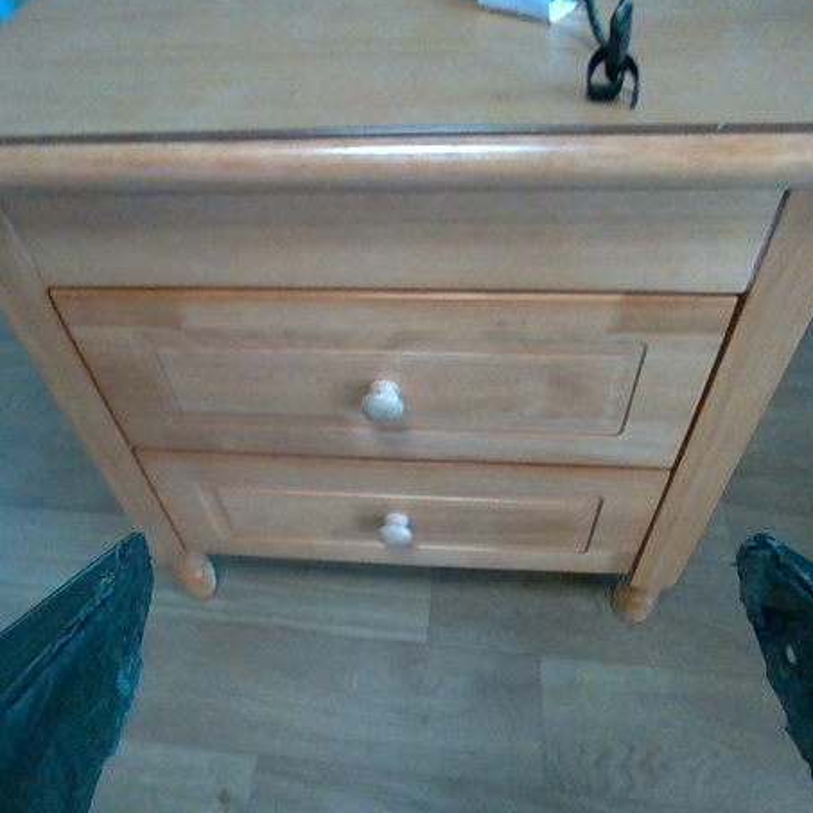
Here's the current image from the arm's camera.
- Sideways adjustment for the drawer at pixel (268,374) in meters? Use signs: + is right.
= -0.08
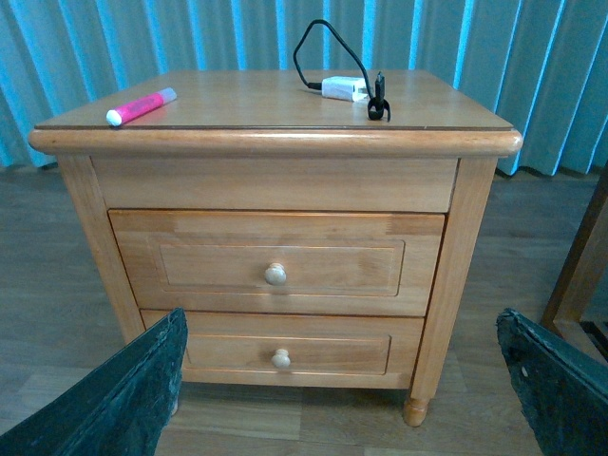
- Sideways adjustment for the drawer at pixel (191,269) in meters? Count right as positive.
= -0.15
